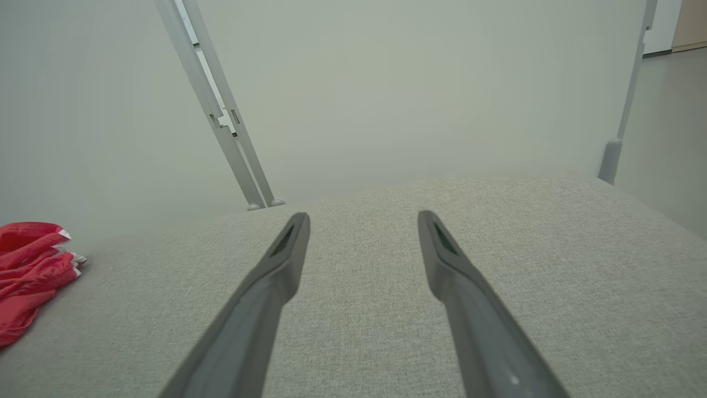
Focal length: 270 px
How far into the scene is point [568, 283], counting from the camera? about 0.233 meters
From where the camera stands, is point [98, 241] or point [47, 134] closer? point [98, 241]
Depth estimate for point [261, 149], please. about 0.730 meters
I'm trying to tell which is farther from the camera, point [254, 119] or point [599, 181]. point [254, 119]
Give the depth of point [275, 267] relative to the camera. about 0.080 meters
